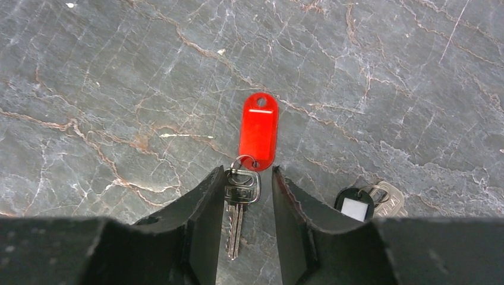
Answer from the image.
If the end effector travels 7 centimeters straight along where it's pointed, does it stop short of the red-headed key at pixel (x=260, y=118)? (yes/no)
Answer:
no
